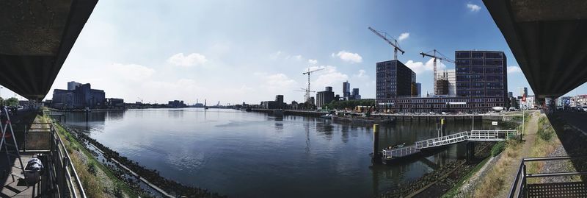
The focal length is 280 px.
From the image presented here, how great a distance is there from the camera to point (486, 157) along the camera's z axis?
31.2 metres

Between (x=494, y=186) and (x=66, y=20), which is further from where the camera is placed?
(x=494, y=186)

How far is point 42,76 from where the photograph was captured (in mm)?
25688

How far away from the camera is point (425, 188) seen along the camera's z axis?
76.3ft

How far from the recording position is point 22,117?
114 feet

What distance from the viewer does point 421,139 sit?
58.5 meters

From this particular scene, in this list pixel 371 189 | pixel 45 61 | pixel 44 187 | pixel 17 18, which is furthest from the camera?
pixel 371 189

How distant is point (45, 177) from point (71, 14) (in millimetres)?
6922

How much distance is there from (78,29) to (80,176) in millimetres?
9312

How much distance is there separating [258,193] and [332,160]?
15115mm

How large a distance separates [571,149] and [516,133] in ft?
51.2

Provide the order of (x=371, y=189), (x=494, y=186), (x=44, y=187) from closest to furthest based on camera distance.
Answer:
(x=44, y=187) < (x=494, y=186) < (x=371, y=189)

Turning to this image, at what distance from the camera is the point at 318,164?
3531 cm

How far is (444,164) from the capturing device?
33344 millimetres

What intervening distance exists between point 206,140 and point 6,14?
50.8 metres

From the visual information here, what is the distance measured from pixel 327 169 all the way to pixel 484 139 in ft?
60.3

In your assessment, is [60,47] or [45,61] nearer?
[60,47]

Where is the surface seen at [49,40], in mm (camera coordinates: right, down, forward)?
(-9663, -2296, 11039)

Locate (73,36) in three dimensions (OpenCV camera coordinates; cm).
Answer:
(-897, -254, 1134)

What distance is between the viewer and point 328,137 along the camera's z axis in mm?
64062

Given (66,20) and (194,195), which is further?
(194,195)

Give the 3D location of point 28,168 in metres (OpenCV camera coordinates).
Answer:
(-8.56, 2.23, 9.02)

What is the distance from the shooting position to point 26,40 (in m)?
10.6
